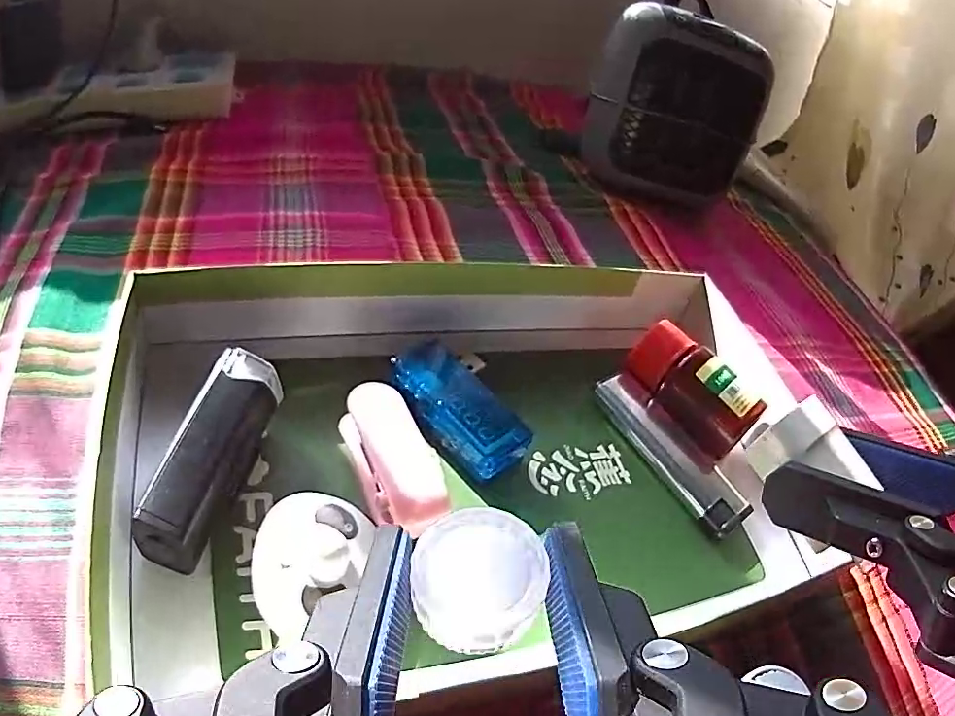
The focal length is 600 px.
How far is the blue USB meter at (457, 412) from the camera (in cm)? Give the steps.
Physical span: about 5.5 cm
Edges: (398, 355), (512, 466)
Span in pixels = sqrt((512 - 398)^2 + (466 - 355)^2) = 159 px
Depth = focal length * physical span / span in pixels = 600 * 5.5 / 159 = 20.8 cm
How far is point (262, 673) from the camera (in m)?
0.07
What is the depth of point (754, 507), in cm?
21.9
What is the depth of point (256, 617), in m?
0.15
